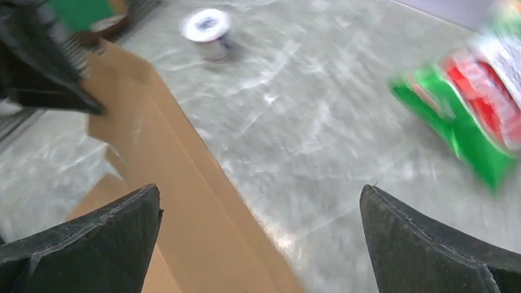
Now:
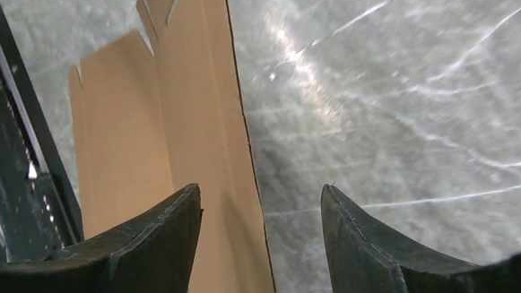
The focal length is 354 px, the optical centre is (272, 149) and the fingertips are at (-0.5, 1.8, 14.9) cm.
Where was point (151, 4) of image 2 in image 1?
[118, 144]
